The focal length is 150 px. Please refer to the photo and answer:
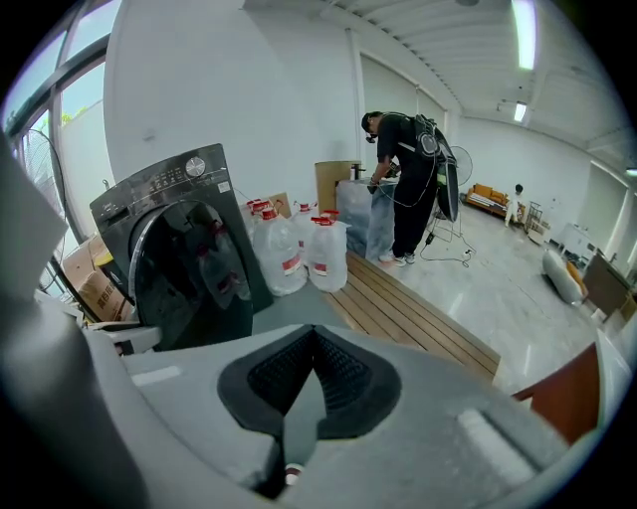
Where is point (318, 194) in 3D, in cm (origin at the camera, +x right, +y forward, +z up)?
(2.0, 150.4, 59.6)

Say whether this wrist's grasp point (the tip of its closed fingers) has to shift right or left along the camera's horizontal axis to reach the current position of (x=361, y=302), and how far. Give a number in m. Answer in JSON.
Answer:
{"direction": "right", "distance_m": 0.308}

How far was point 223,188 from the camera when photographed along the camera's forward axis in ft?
1.530

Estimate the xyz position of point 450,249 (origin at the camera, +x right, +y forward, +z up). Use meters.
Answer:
(1.835, 1.662, 0.039)

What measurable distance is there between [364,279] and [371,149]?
156.4cm

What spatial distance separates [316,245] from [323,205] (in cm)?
85.1

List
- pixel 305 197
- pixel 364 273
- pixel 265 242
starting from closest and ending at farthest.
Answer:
pixel 265 242 → pixel 364 273 → pixel 305 197

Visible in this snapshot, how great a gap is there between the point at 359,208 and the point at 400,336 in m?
1.080

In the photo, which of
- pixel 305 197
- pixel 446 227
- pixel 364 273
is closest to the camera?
pixel 364 273

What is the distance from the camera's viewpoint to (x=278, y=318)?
76.9 cm

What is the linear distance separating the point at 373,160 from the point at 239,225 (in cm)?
184.9

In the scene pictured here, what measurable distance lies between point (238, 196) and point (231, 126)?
557mm

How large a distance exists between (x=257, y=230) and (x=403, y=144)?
1.164 meters

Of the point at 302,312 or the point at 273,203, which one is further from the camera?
the point at 273,203

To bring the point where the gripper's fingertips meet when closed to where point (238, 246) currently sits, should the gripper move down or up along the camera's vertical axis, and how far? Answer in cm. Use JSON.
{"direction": "up", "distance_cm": 7.7}

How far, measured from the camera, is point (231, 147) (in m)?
0.927

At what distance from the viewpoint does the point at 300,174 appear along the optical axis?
4.340 feet

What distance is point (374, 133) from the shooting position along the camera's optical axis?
3.634 feet

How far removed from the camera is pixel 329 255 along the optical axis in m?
0.883

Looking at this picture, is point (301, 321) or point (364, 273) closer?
point (301, 321)

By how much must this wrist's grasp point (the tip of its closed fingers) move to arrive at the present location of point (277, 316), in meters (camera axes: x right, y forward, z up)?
(-0.207, 0.675, -0.305)

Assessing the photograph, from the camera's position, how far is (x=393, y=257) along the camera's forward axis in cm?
149.0

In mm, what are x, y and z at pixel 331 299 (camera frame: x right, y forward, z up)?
(107, 982, -322)

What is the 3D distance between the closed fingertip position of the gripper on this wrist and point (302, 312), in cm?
74.9

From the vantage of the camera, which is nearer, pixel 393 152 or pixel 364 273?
pixel 393 152

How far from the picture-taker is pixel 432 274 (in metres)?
1.313

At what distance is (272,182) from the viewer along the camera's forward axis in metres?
1.228
